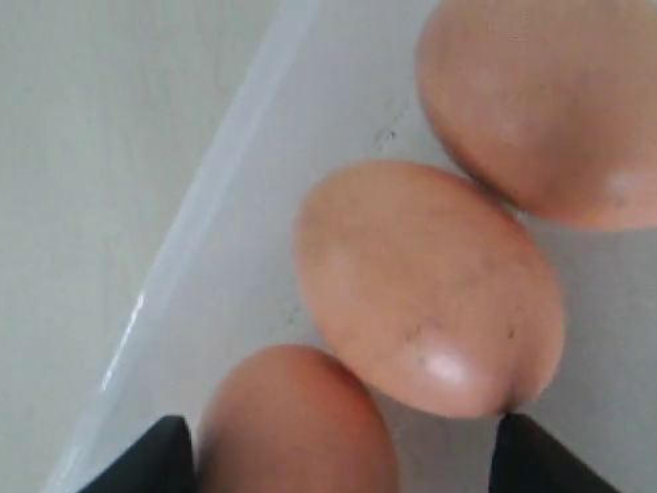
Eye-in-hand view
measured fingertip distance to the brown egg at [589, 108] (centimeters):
7
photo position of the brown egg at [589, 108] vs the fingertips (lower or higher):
higher
